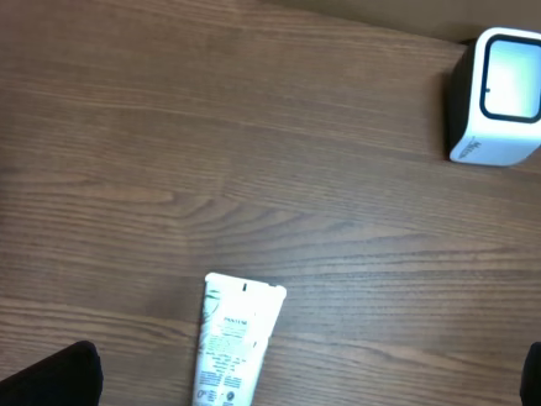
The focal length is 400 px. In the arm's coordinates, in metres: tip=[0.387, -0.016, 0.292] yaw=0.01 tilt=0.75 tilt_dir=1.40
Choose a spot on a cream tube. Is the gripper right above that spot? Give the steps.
Cream tube: at (242, 304)
Where the gripper would land: (254, 344)
Offset right in the image ≈ -0.013 m
Offset up in the image ≈ 0.035 m
Image right, in the arm's axes = (cos(yaw), sin(yaw)) = (cos(0.01), sin(0.01)) = (1.000, 0.010)
Image up, in the arm's axes = (-sin(yaw), cos(yaw)) = (-0.010, 1.000)
Move = offset right × image right + offset up × image up = -0.013 × (1.000, 0.010) + 0.035 × (-0.010, 1.000) = (-0.013, 0.035) m
Goal = tip + move = (0.387, -0.016) + (-0.013, 0.035) = (0.374, 0.019) m
Distance to move = √((-0.013)² + 0.035²) = 0.037 m
Lined up (within 0.02 m)? 0.037 ≥ 0.02, so no
